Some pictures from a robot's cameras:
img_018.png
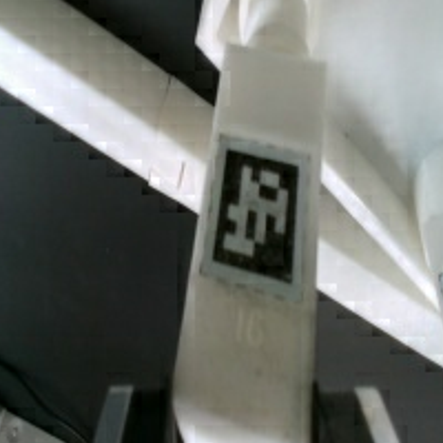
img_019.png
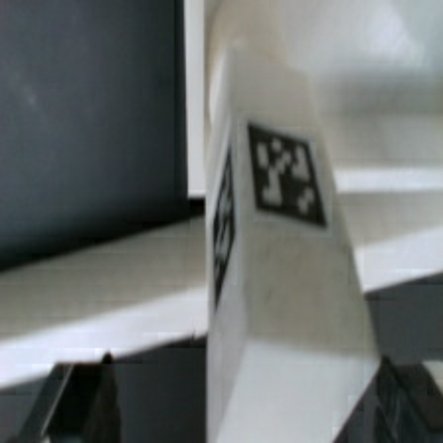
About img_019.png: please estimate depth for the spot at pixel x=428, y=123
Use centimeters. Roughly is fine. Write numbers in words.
Sixteen centimetres.
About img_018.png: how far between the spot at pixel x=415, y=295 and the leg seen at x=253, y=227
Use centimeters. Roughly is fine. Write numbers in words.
Fifteen centimetres.
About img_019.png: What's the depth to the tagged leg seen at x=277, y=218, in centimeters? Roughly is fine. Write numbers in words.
Eight centimetres.
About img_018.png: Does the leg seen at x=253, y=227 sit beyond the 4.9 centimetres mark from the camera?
Yes.
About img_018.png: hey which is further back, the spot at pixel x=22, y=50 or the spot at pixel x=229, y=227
The spot at pixel x=22, y=50.
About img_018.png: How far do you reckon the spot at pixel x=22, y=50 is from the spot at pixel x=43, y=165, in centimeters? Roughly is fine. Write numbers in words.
Eight centimetres.
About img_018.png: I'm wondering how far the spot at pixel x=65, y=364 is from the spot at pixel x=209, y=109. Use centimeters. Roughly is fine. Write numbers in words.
Twenty-three centimetres.
